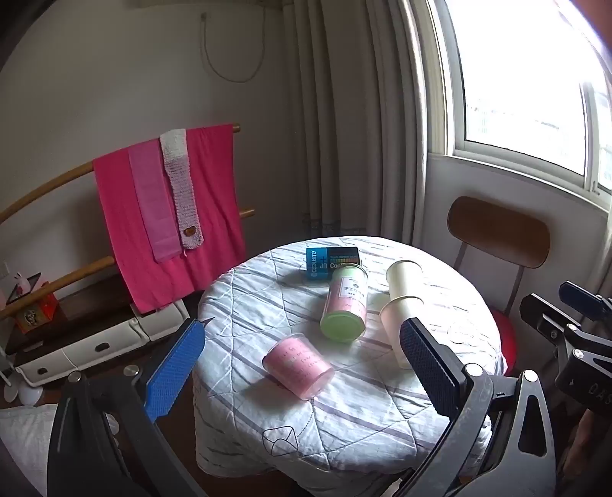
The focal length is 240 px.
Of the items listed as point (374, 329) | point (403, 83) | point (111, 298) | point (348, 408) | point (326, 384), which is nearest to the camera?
point (348, 408)

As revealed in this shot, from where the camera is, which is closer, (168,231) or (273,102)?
(168,231)

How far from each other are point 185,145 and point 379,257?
96.1 centimetres

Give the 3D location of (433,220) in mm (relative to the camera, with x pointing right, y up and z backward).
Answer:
(595, 140, -930)

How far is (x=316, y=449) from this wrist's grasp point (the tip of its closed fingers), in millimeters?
195

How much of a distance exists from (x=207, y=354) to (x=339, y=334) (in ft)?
0.68

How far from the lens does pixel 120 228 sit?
0.84m

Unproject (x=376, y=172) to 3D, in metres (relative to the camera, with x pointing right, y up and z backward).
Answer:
(0.348, 0.362, -1.001)

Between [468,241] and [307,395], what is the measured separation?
0.83 metres

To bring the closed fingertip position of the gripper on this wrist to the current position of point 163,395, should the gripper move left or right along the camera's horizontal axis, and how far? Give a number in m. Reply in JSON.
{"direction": "left", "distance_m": 0.050}

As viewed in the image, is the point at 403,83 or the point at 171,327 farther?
the point at 171,327

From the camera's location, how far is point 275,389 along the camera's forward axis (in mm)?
269

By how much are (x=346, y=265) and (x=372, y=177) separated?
757 mm

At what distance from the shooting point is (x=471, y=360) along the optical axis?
253 mm

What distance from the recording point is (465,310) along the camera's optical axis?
0.35m

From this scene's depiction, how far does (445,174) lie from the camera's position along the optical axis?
2.679 feet

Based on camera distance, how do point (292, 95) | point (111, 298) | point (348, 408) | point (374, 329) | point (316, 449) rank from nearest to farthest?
point (316, 449) → point (348, 408) → point (374, 329) → point (111, 298) → point (292, 95)

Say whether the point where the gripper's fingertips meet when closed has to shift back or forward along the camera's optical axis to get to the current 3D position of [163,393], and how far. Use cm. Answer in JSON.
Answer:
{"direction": "back", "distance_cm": 6.6}

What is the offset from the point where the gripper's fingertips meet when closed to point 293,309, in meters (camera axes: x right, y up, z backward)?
(-0.012, -0.069, -0.283)

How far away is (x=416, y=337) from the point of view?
90 mm

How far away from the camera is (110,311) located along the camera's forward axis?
36.97 inches

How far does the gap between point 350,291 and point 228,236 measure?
95.3cm

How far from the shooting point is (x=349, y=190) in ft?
3.96

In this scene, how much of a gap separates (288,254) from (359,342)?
0.32 m

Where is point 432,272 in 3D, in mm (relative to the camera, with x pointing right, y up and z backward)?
(297, -45, -470)

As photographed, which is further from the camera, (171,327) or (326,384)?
(171,327)

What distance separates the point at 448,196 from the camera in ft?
2.75
